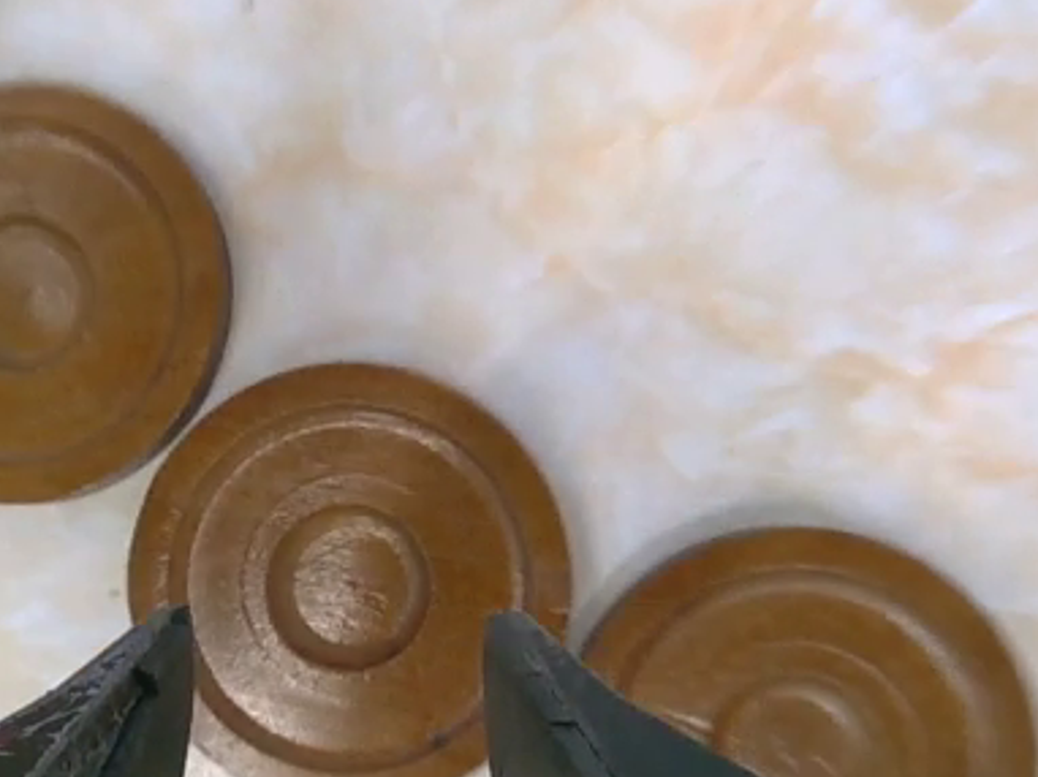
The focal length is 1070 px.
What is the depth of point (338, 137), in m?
0.276
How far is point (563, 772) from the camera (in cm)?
9.1
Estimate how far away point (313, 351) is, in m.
0.275
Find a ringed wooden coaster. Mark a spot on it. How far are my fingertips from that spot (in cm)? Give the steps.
Where the fingertips would meet: pixel (337, 626), depth ≈ 14.9 cm
Ringed wooden coaster: pixel (808, 650), depth ≈ 24.9 cm
Ahead = object depth - fingertip depth = 24.9 - 14.9 = 10.0 cm
Right of the fingertips ≈ 10.8 cm
Down from the fingertips ≈ 2.0 cm
Distance = sqrt(ahead^2 + right^2 + down^2) = sqrt(10.0^2 + 10.8^2 + 2.0^2) = 14.9 cm
